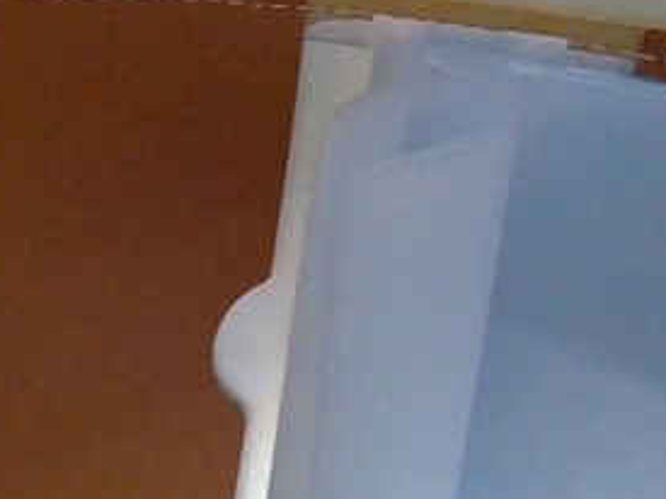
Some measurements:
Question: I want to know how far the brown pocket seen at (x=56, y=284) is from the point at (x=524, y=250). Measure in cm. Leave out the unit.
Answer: 6.1

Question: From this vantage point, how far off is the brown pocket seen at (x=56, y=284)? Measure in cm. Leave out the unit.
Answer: 12.4

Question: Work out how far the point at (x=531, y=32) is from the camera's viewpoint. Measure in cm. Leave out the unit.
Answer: 12.4

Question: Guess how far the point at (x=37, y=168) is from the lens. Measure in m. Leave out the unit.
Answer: 0.117

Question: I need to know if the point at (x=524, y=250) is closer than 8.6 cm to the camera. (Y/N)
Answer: N

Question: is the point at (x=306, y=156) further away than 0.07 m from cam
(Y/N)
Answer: Y

